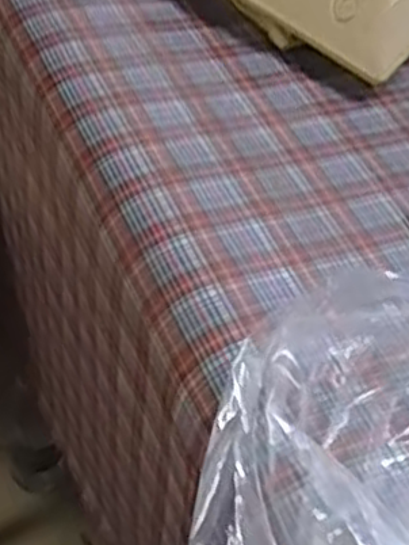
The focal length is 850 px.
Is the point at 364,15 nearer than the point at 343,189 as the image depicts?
No

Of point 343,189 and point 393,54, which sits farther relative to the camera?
point 393,54

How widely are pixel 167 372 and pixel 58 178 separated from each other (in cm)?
9.3

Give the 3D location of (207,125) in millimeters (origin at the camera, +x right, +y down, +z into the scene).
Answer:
(1, -50, 295)

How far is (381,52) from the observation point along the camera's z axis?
320 mm

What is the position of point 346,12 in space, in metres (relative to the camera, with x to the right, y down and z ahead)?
(0.052, -0.096, 0.322)

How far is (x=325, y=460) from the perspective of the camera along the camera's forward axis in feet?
0.635

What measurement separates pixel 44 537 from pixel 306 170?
76.5 centimetres

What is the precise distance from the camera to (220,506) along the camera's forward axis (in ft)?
0.595

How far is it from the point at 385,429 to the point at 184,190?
0.096 meters

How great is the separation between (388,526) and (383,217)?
116 mm

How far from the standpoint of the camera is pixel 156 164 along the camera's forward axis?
0.902 ft

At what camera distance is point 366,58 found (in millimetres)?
318

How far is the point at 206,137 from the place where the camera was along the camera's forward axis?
11.44 inches

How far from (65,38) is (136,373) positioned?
12.9cm

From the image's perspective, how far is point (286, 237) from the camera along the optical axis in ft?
0.862

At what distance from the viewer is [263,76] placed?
0.321m

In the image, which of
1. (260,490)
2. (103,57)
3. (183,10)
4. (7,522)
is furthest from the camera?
(7,522)

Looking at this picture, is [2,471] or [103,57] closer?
[103,57]

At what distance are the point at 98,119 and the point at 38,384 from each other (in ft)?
0.730

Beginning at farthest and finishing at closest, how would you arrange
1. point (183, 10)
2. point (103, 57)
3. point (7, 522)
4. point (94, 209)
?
point (7, 522)
point (183, 10)
point (103, 57)
point (94, 209)

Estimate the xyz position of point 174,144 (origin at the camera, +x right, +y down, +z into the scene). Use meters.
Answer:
(-0.010, -0.042, 0.283)

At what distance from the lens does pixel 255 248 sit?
0.257m
